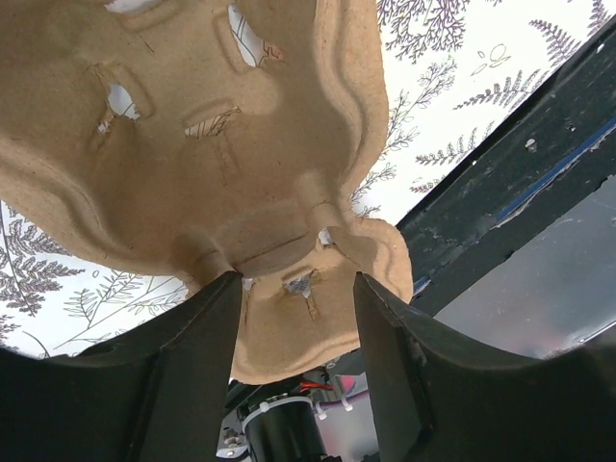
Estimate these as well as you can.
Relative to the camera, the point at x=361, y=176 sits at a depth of 0.127 metres.
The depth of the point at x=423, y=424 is 0.067 metres.
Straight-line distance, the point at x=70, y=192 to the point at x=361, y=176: 0.086 metres.
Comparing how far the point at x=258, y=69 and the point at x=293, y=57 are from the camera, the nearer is the point at x=293, y=57.
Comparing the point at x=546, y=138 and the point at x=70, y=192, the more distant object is the point at x=546, y=138.
